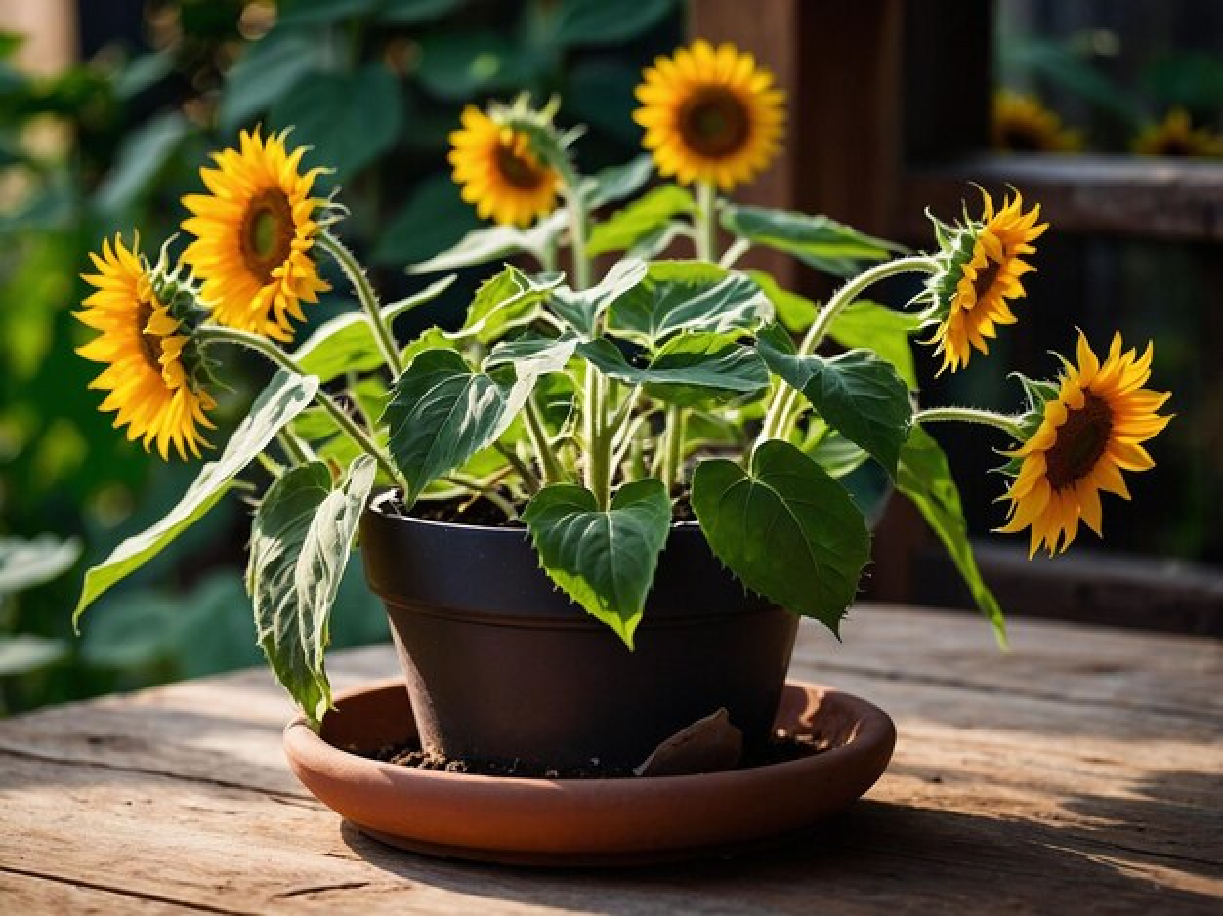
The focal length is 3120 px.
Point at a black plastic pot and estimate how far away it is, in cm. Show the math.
Location: (561, 653)
Edges: (389, 614), (784, 680)
Apparent span = sqrt((784 - 389)^2 + (680 - 614)^2) = 400 px
Actual span: about 20.7 cm
Distance from the camera = focal length * actual span / apparent span = 3120 * 20.7 / 400 = 161.5 cm
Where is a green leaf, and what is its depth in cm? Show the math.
Location: (303, 571)
Edges: (290, 694), (317, 461)
Apparent span = sqrt((317 - 290)^2 + (694 - 461)^2) = 235 px
Actual span: about 11.9 cm
Distance from the camera = focal length * actual span / apparent span = 3120 * 11.9 / 235 = 158.0 cm
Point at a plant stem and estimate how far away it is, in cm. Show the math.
Location: (594, 377)
Edges: (575, 186), (602, 506)
Apparent span = sqrt((602 - 575)^2 + (506 - 186)^2) = 321 px
Actual span: about 16.8 cm
Distance from the camera = focal length * actual span / apparent span = 3120 * 16.8 / 321 = 163.3 cm
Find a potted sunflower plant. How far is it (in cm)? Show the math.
Location: (585, 416)
Edges: (116, 424), (1163, 416)
Apparent span = sqrt((1163 - 116)^2 + (424 - 416)^2) = 1047 px
Actual span: about 54.2 cm
Distance from the camera = focal length * actual span / apparent span = 3120 * 54.2 / 1047 = 161.5 cm
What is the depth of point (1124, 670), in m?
2.13
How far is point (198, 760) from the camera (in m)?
1.88
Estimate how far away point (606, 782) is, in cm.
157.3
